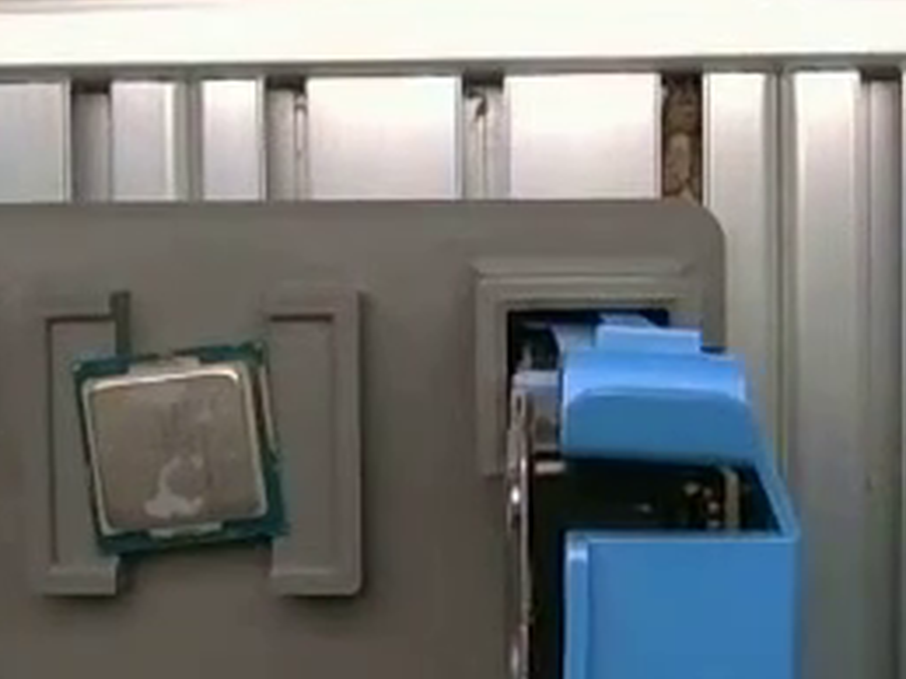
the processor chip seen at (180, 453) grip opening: 3.6 cm
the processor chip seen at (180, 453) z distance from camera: 26.3 cm
